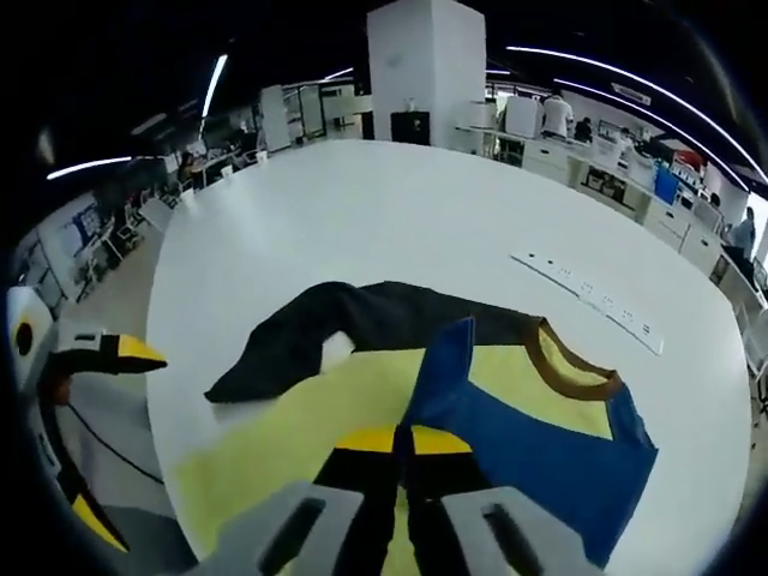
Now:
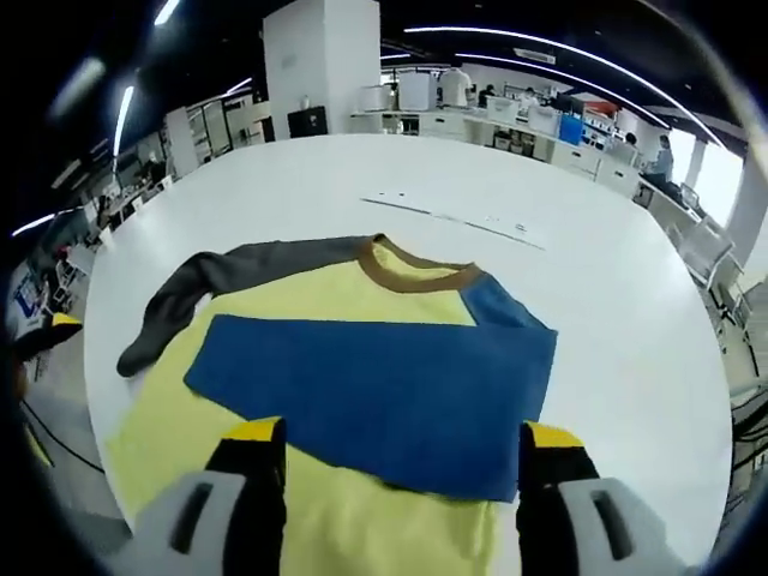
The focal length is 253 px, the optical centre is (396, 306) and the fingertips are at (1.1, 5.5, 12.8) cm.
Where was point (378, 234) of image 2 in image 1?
[541, 318]
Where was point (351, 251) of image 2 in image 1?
[518, 333]
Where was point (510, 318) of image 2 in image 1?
[634, 434]
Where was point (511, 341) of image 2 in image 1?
[631, 457]
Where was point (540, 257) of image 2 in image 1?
[655, 364]
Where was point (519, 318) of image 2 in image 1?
[638, 435]
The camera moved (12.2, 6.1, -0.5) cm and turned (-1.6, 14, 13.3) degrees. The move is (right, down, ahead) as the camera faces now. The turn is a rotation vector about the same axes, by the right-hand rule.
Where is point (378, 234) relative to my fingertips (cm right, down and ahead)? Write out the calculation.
In image 1: (541, 318)
Lens distortion: too large to triangulate
Depth by eye ≈ 29.9 cm
Right of the camera ≈ -2.2 cm
Down from the camera ≈ -8.8 cm
Offset = (right, down, depth) − fingertips = (-2.2, -8.8, 29.9) − (1.1, 5.5, 12.8) = (-3.3, -14.3, 17.1) cm
Is that point where the fingertips would close? no
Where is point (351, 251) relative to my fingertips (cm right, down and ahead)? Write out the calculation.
In image 1: (518, 333)
Lens distortion: too large to triangulate
Depth by eye ≈ 28.7 cm
Right of the camera ≈ -5.3 cm
Down from the camera ≈ -6.5 cm
Offset = (right, down, depth) − fingertips = (-5.3, -6.5, 28.7) − (1.1, 5.5, 12.8) = (-6.4, -12.0, 15.9) cm
Is that point where the fingertips would close? no
